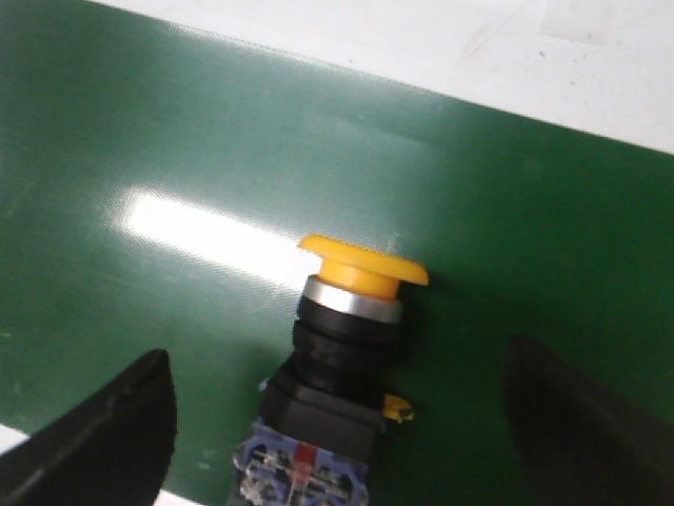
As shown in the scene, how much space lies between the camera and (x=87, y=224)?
7.38 inches

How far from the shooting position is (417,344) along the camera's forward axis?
17.1 centimetres

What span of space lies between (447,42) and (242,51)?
0.241 feet

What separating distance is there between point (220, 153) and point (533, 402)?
0.429 ft

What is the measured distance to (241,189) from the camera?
0.599ft

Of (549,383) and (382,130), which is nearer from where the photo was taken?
(549,383)

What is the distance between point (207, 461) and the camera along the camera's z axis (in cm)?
17.3

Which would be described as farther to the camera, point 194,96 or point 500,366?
point 194,96

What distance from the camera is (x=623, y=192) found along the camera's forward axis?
0.169 meters

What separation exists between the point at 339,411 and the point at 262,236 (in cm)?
7.1

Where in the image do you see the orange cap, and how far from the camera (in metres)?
(363, 265), 0.142 metres

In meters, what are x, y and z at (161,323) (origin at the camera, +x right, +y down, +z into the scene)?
(-0.060, 0.028, 0.180)

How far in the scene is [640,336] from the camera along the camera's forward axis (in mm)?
164

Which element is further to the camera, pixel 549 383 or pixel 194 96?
pixel 194 96

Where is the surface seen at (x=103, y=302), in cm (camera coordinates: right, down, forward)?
(-8.1, 2.1, 18.3)

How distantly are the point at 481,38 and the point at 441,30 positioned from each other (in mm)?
14

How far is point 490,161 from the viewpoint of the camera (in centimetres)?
17.5

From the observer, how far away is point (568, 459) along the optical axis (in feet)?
0.291
